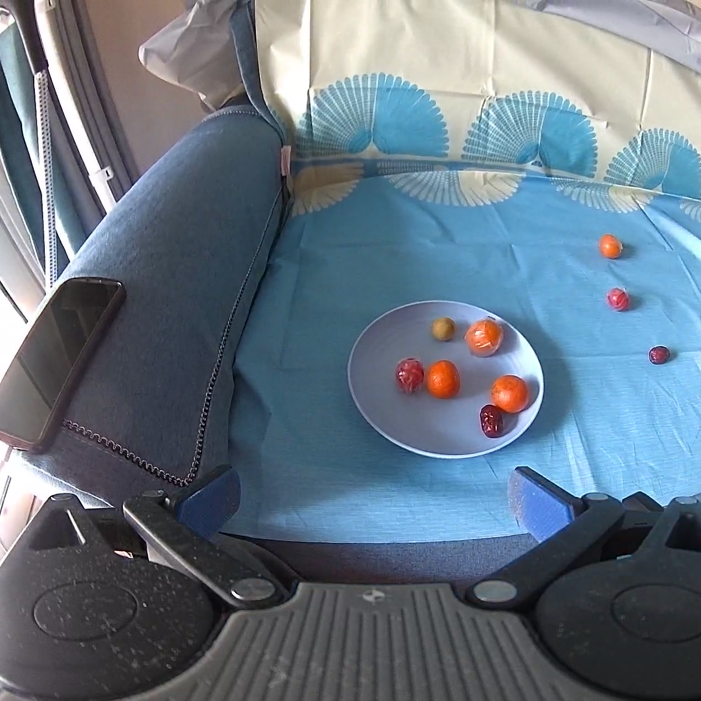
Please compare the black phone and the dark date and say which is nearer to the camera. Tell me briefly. The black phone.
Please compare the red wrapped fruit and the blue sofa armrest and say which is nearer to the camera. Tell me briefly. The blue sofa armrest.
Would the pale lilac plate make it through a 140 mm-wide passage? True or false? False
